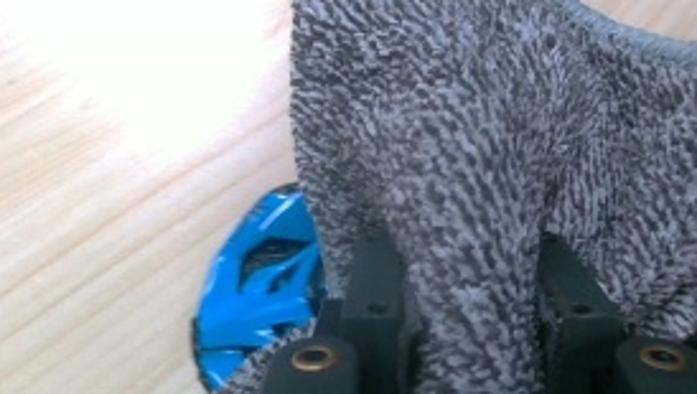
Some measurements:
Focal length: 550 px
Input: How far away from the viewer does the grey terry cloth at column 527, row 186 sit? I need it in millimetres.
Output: Roughly 88 mm.
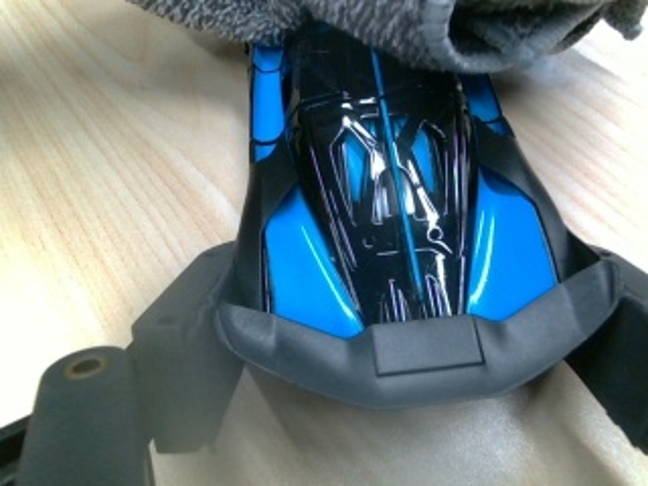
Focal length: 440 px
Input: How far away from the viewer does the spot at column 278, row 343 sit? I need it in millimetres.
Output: Roughly 63 mm.
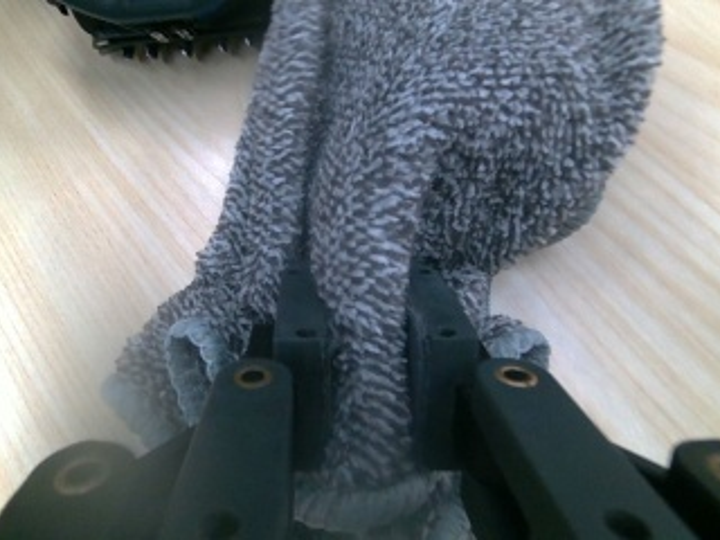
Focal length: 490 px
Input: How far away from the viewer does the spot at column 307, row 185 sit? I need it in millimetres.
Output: Roughly 91 mm.
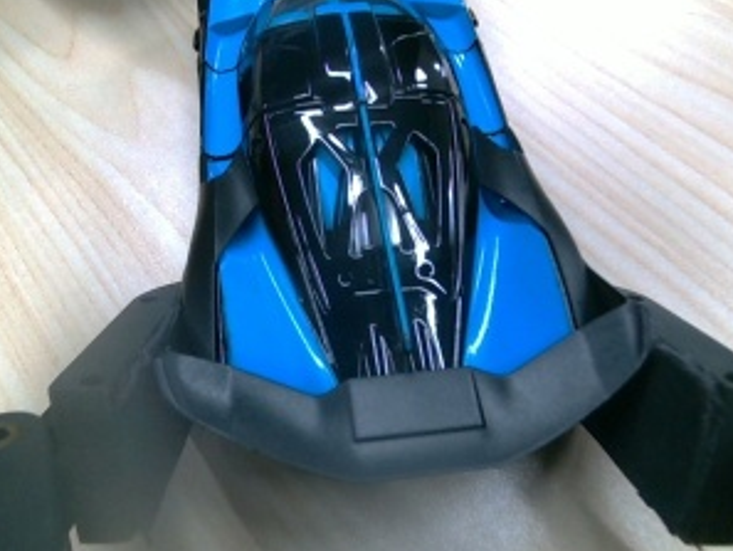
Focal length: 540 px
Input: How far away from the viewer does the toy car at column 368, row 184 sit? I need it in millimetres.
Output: Roughly 90 mm.
